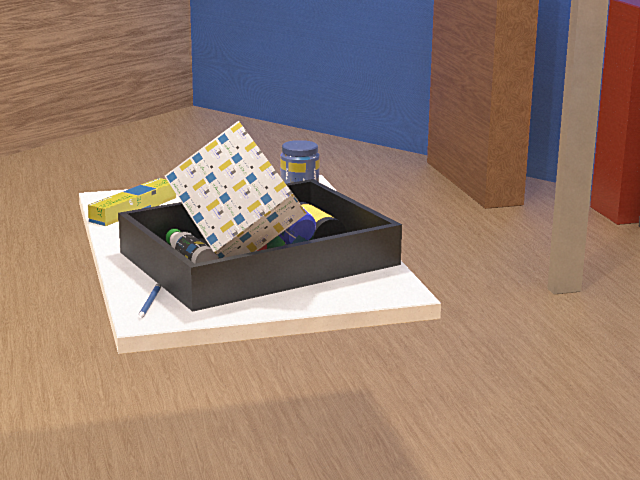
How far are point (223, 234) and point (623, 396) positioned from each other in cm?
149.7

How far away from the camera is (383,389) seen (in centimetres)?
300.5

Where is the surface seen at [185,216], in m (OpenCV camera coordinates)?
(-0.244, -0.043, 2.111)

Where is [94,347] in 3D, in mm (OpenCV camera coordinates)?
(-623, 297, 3222)

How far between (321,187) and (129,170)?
8.860 feet

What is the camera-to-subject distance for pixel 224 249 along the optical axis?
188.0cm

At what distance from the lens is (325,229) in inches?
80.20

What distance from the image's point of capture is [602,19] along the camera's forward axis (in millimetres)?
3318

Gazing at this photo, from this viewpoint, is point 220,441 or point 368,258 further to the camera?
point 220,441

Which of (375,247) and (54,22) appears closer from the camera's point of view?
(375,247)

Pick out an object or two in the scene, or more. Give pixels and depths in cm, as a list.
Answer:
- pen [150, 300]: 185.5 cm

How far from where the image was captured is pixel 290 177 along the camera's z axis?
227.8 centimetres

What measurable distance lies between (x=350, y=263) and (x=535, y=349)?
1.399 meters

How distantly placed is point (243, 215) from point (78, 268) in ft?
6.549

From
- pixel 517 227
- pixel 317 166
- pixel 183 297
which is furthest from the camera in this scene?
pixel 517 227

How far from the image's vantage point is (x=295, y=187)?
7.272 ft

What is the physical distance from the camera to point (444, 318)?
3424 millimetres

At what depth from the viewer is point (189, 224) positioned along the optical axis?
212.0cm
